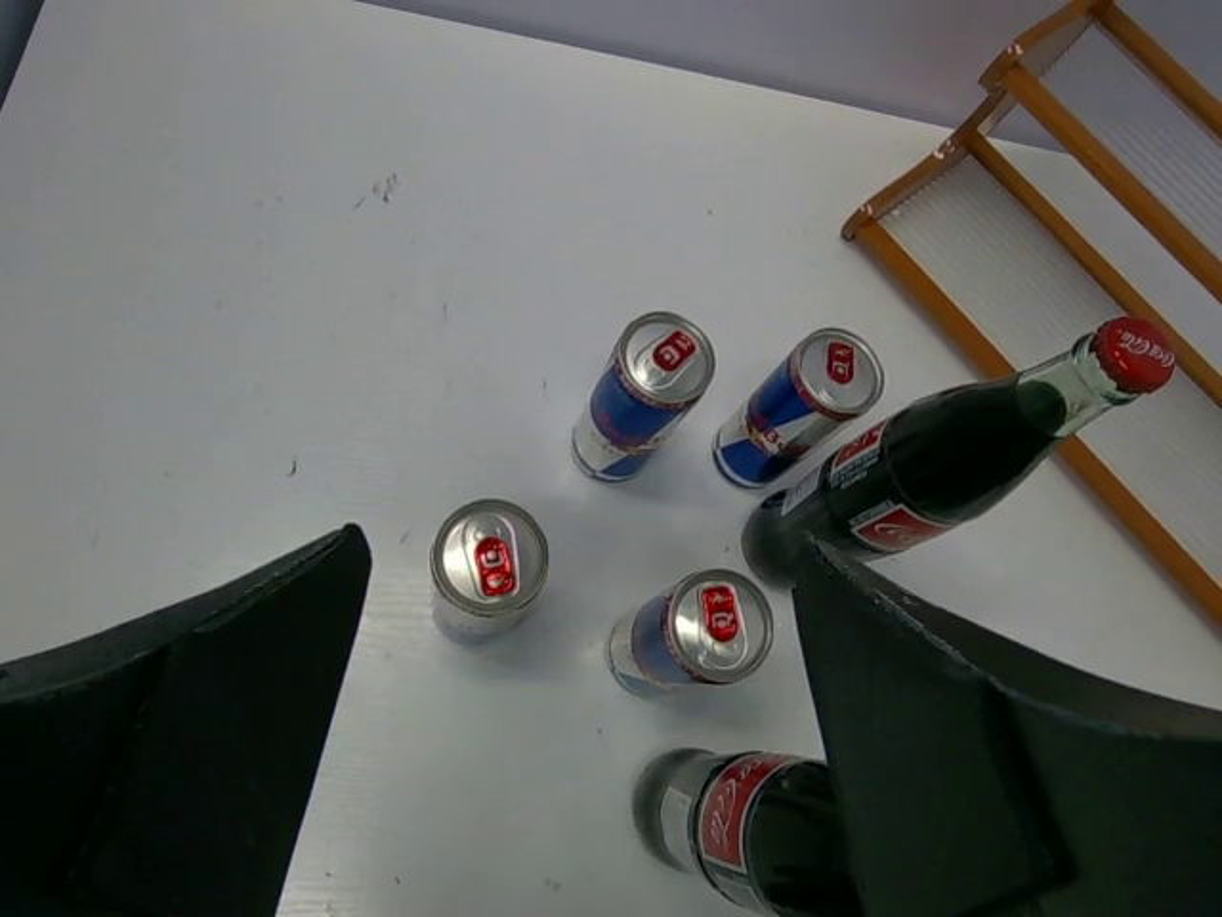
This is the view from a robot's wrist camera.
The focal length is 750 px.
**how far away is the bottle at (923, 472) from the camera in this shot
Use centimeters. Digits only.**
32.9

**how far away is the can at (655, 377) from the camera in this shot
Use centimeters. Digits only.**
37.5

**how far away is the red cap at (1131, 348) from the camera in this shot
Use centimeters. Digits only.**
24.7

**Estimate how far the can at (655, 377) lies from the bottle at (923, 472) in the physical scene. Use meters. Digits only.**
0.133

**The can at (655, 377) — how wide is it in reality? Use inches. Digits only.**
1.9

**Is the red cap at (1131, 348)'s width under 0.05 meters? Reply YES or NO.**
YES

